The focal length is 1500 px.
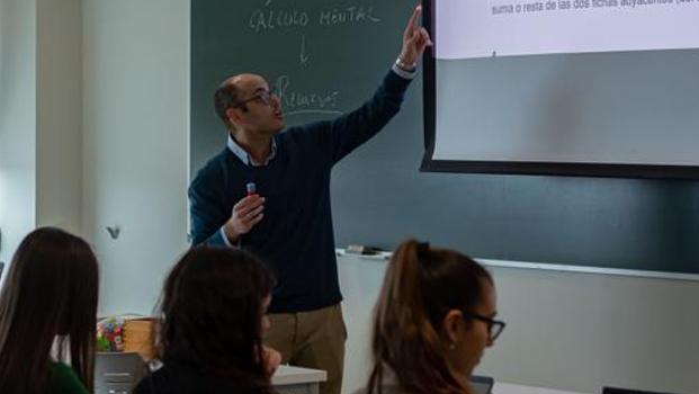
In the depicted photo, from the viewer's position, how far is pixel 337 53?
629cm

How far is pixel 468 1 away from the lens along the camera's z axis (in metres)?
5.45

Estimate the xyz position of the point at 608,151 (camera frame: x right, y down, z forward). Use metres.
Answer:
(0.88, -0.16, 5.12)

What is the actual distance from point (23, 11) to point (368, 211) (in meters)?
2.38

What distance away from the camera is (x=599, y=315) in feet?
18.1

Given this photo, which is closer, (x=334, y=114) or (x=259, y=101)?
(x=259, y=101)

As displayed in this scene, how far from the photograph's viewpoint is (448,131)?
5640mm

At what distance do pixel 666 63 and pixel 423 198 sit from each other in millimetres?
1398

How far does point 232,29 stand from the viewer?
6.77 m

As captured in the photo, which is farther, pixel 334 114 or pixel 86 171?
pixel 86 171

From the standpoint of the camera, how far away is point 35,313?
300 centimetres

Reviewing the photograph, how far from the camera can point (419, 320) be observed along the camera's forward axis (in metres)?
2.52

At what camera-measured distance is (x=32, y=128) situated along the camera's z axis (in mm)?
7505

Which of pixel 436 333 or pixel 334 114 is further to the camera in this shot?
pixel 334 114

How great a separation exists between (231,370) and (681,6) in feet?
8.74

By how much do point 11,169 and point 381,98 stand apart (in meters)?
2.97

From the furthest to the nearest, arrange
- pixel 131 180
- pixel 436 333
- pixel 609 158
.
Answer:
pixel 131 180, pixel 609 158, pixel 436 333

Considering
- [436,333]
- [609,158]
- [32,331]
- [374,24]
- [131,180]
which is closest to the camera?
[436,333]

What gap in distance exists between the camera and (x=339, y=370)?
212 inches

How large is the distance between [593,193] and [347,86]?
1272 millimetres

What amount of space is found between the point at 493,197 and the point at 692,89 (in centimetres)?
112

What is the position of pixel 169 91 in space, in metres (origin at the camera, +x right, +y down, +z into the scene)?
(-0.86, -0.50, 7.16)

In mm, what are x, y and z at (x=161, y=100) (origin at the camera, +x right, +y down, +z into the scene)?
(-905, -463, 7199)
